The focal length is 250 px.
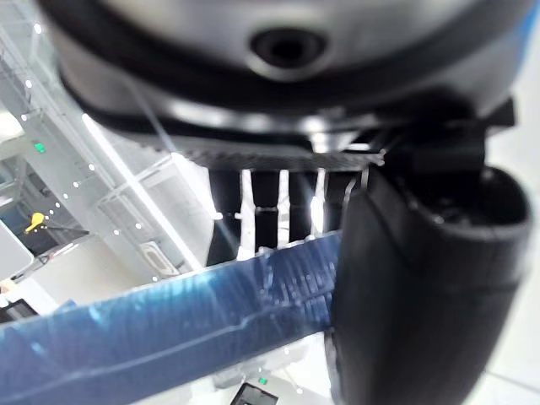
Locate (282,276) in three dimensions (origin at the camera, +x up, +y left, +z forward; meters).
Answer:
(-0.020, 0.000, 0.088)

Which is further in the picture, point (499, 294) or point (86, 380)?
point (86, 380)

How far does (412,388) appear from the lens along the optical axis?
61 mm

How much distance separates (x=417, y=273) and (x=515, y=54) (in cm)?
4.3

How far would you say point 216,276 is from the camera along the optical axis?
3.41 inches

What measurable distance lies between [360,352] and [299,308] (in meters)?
0.026

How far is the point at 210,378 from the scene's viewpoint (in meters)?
0.077

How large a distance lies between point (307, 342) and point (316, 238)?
1.42 inches

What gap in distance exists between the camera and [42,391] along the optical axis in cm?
6.7

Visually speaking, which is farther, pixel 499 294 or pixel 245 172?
pixel 245 172

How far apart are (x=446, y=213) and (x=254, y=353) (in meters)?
0.069

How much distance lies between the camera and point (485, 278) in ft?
0.152

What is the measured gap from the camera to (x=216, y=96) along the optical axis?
0.047 metres

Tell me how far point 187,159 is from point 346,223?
0.146 feet

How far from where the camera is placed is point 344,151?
0.063 meters

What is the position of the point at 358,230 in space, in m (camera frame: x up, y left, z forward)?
(-0.003, -0.018, 0.059)

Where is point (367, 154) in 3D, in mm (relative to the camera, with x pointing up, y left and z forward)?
(16, -21, 62)

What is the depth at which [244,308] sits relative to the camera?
85 millimetres

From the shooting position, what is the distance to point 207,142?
2.26 inches

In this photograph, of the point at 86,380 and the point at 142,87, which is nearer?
the point at 142,87
